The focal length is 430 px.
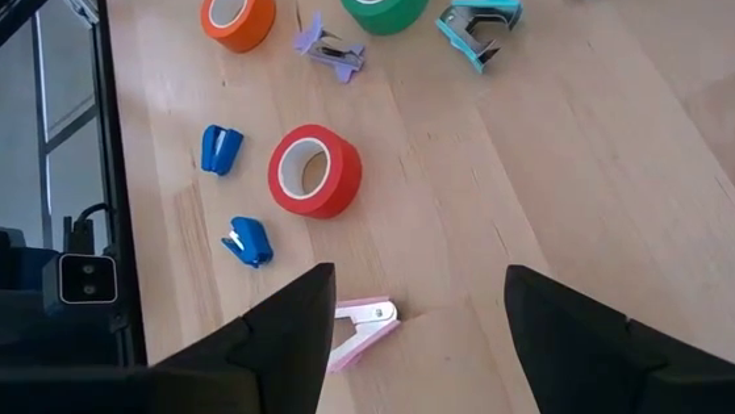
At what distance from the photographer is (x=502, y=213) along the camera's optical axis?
0.807 feet

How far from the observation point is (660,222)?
0.207 meters

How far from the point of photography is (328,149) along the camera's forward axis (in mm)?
287

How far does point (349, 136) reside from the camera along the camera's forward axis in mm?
309

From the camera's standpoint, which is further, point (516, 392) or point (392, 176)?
point (392, 176)

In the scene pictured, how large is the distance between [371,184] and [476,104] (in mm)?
86

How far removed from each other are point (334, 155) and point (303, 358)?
0.706ft

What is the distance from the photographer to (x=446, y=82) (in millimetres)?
279

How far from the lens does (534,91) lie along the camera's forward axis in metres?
0.250

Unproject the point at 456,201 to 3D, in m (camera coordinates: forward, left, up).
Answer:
(0.261, -0.055, 0.003)

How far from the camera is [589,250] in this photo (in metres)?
0.220

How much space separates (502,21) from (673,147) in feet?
0.386

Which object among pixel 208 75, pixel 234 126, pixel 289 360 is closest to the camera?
pixel 289 360

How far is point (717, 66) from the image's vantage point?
0.207m

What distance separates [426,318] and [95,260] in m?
0.297

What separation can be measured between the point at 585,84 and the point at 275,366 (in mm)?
239

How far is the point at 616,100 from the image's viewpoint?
8.94 inches

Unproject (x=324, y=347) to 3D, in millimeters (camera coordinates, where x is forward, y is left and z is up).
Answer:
(92, 9, -30)

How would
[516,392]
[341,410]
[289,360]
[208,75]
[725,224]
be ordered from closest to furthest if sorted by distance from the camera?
[289,360] → [725,224] → [516,392] → [341,410] → [208,75]

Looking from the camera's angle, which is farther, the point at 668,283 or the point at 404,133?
the point at 404,133

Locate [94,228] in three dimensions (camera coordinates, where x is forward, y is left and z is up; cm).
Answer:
(41.3, 25.8, -2.0)

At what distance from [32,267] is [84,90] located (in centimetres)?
81.5

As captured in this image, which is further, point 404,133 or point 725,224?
point 404,133
